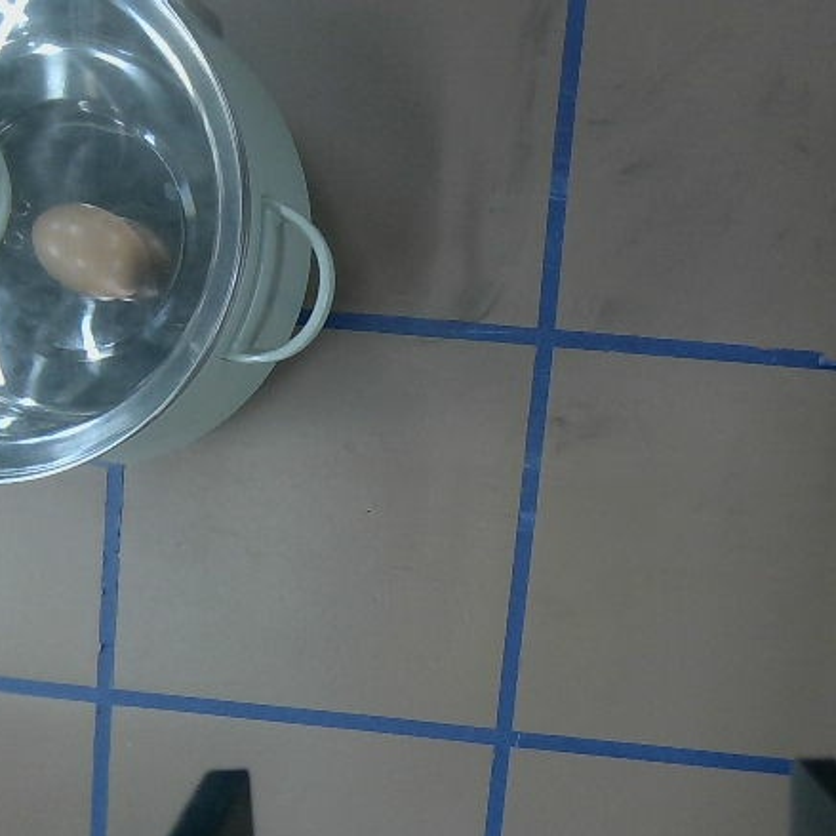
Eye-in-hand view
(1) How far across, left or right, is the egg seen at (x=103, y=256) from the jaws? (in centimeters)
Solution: Left 17.6 cm
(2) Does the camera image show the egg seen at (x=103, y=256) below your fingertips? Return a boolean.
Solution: False
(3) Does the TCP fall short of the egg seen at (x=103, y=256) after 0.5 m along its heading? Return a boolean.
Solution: False
